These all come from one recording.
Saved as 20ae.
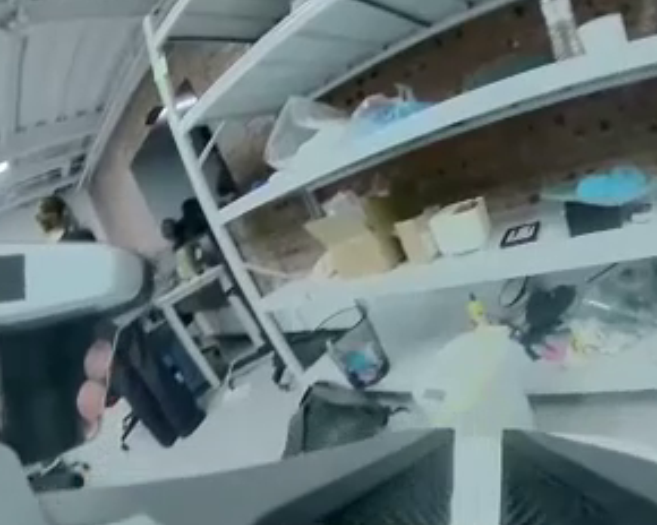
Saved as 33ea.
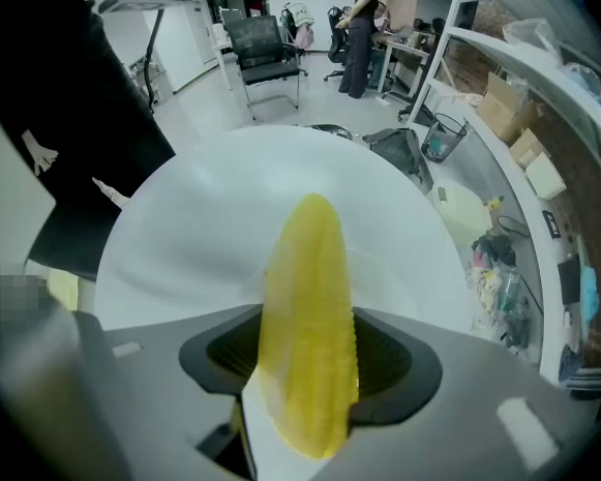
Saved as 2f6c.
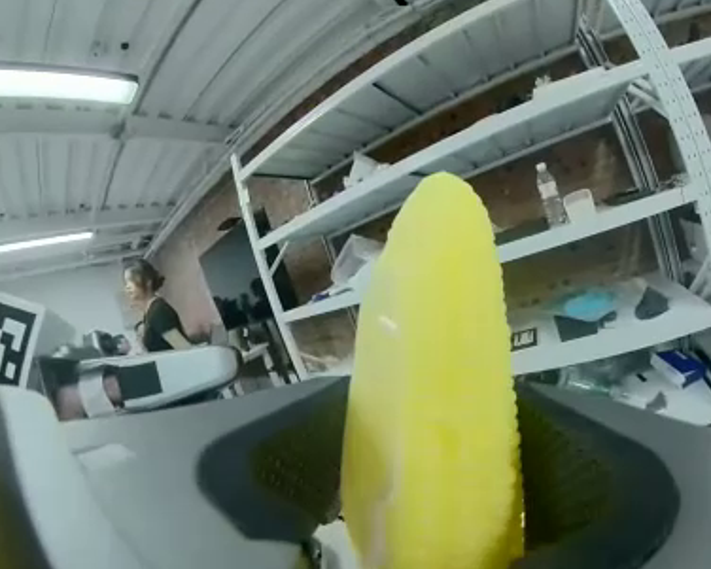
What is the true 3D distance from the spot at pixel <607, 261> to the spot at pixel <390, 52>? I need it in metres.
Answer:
about 1.79 m
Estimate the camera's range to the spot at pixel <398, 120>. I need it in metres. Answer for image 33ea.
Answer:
about 1.20 m
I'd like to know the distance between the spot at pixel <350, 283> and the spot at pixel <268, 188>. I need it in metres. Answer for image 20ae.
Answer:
about 0.43 m
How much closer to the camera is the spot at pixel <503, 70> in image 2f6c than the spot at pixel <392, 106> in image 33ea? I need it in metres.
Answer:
0.27 m
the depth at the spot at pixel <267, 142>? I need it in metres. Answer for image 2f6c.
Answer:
about 2.31 m
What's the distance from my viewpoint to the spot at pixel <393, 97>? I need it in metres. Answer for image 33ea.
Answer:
about 1.36 m
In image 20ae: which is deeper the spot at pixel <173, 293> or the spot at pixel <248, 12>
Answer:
the spot at pixel <173, 293>
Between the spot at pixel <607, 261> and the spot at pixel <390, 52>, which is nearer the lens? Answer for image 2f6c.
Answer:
the spot at pixel <607, 261>
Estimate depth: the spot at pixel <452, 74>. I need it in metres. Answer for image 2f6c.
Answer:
about 1.03 m
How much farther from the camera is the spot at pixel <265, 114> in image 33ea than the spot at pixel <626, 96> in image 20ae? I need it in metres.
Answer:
0.54 m
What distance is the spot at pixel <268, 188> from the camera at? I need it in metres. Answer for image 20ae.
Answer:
about 1.23 m
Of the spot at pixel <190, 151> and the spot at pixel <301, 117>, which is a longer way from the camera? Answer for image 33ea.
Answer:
the spot at pixel <301, 117>
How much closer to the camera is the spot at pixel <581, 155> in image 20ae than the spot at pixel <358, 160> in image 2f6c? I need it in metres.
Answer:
0.35 m
